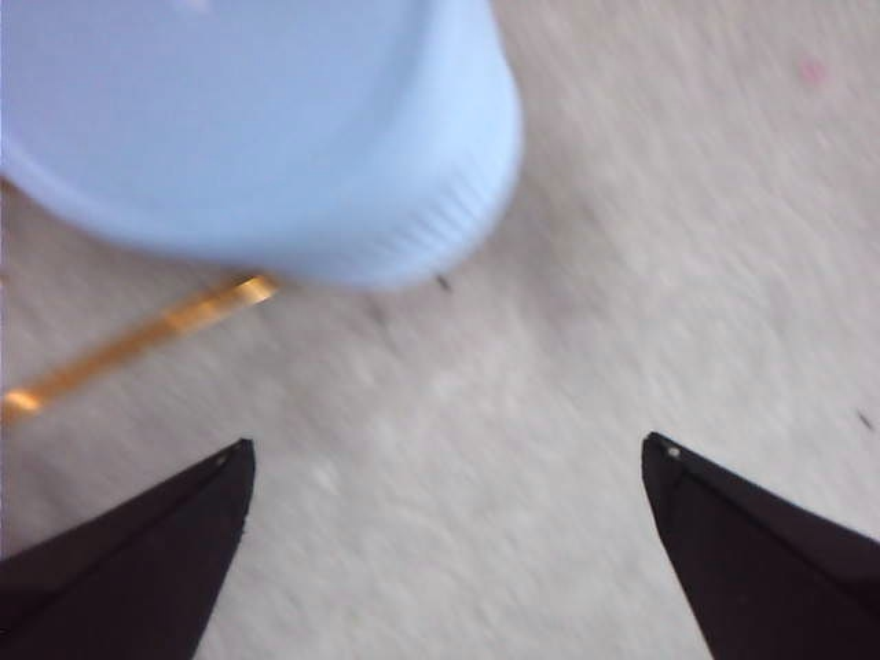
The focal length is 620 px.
[request] how do i move the hand so it points straight at the cup seen at (x=261, y=123), left/right and up/down
Round it. Spell it out.
[reply] two centimetres left / seven centimetres up
[request] lateral offset of the rack seen at (x=138, y=343) from the gripper fingers? Round it. Spell it out.
[reply] ten centimetres left
[request] Tell me the along-axis distance from the gripper's tips to the rack seen at (x=138, y=343). Round it. Spell it out.
[reply] seven centimetres
